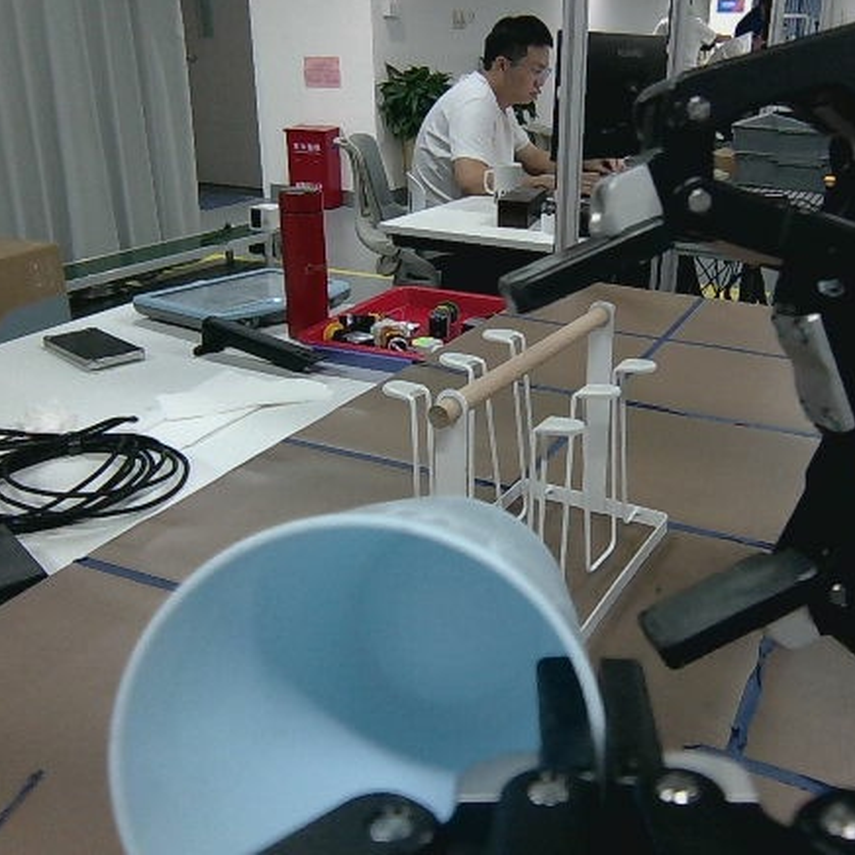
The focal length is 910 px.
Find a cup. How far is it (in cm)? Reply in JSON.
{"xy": [352, 653], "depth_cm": 20.8}
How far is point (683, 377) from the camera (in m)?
1.059
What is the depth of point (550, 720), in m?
0.136
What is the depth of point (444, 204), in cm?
248.9
